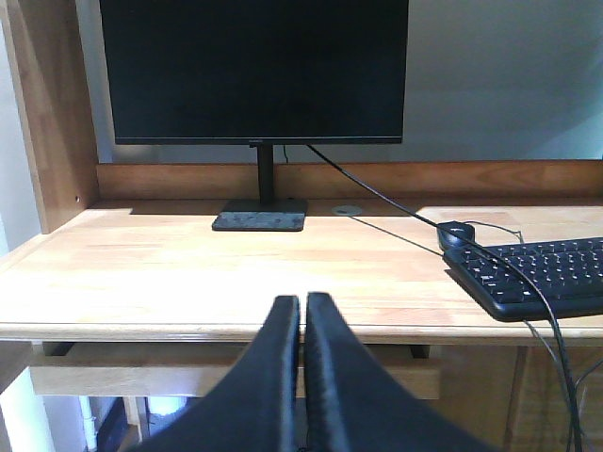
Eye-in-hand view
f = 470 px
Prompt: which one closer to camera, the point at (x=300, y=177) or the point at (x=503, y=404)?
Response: the point at (x=503, y=404)

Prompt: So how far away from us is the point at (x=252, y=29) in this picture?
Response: around 0.833 m

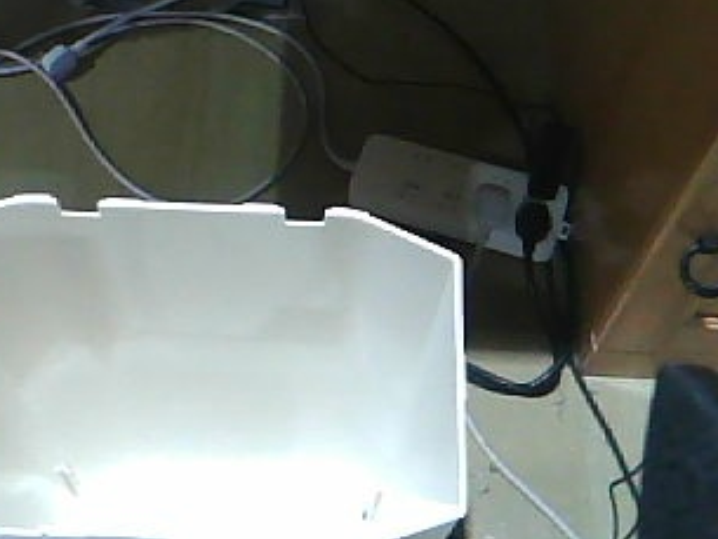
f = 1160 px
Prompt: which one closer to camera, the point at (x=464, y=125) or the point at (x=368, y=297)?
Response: the point at (x=368, y=297)

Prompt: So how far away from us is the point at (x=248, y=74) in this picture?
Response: around 1.293 m

